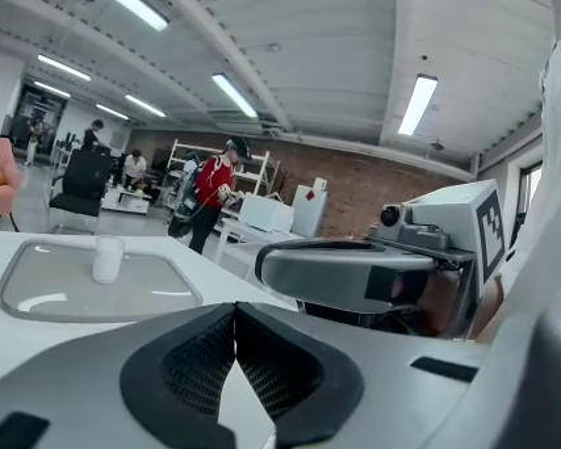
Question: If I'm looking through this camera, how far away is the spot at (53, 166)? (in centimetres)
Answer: I'd estimate 332.7 centimetres.

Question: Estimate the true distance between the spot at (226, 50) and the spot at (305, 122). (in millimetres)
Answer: It's about 2377 millimetres.

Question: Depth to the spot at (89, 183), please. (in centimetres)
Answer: Around 149.9 centimetres.

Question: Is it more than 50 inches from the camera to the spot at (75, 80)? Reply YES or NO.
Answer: YES.

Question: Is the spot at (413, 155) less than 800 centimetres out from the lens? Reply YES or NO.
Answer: YES.

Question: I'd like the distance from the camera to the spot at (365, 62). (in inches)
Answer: The camera is 77.2 inches from the spot at (365, 62).

